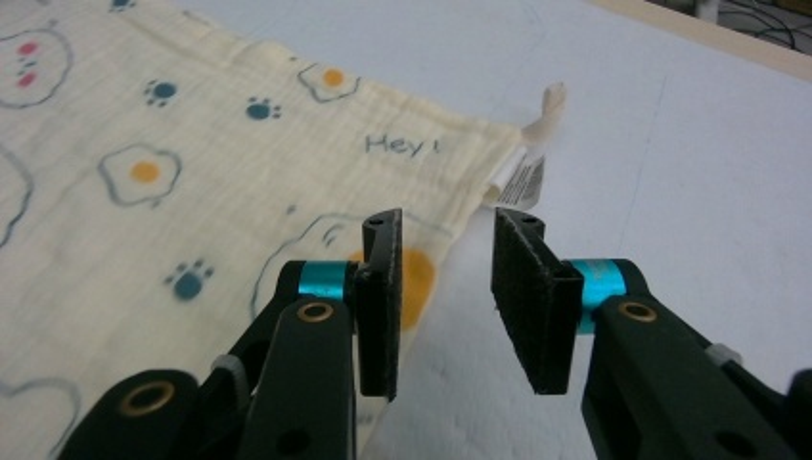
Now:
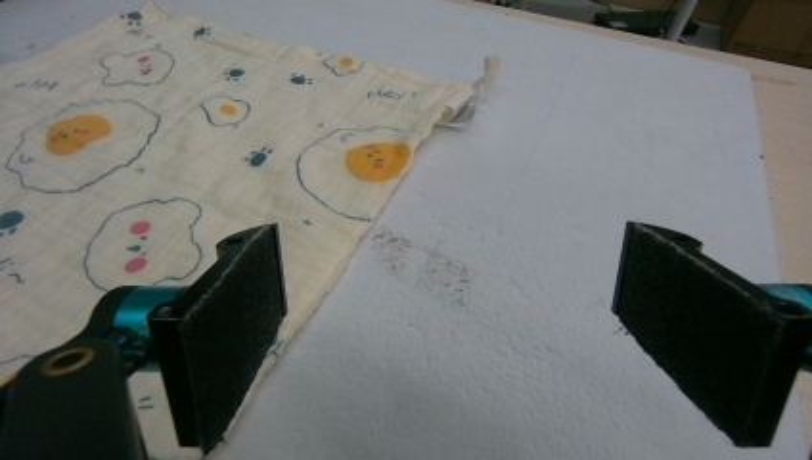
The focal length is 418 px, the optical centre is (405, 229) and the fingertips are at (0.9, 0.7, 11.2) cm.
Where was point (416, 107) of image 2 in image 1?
[442, 175]
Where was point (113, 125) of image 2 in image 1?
out of view
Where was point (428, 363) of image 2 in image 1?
out of view
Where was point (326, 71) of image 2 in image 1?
[302, 93]
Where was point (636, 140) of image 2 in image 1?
[762, 260]
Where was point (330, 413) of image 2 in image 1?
out of view
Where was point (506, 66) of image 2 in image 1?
[572, 100]
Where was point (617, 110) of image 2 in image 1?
[731, 193]
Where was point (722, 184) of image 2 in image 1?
out of view
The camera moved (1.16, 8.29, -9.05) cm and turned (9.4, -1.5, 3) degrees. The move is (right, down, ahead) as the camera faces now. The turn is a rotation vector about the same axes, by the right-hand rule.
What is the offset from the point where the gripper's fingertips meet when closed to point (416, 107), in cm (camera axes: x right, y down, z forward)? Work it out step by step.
Same point in image 1: (442, 175)
Lens distortion: small
Without the rotation = (442, 175) rotated by (-9.4, 1.5, -3) degrees = (452, 242)
Shift in y = 242 − 107 = 135 px
Pixels from centre = 242 − 229 = 13 px
Depth = (focal length × move down − pixels from centre × move ahead) ÷ shift = (418 × 8.29 − 13 × (-9.05)) ÷ 135 = (3465.22 − (-117.65)) ÷ 135 = 3582.87 ÷ 135 = 26.5 cm
Right of the camera = (x − centre x) × depth ÷ focal length = (416 − 405) × 26.5 ÷ 418 = 0.7 cm
Down from the camera = (y − centre y) × depth ÷ focal length = (107 − 229) × 26.5 ÷ 418 = -7.7 cm
Offset = (right, down, depth) − fingertips = (0.7, -7.7, 26.5) − (0.9, 0.7, 11.2) = (-0.2, -8.4, 15.3) cm
Between the fingers? no
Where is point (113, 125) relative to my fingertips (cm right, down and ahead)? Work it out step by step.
Same point in image 1: out of view, so can't triangulate
Depth ≈ 24.4 cm
Right of the camera ≈ -17.2 cm
Down from the camera ≈ -6.1 cm
Offset = (right, down, depth) − fingertips = (-17.2, -6.1, 24.4) − (0.9, 0.7, 11.2) = (-18.1, -6.8, 13.2) cm
Between the fingers? no
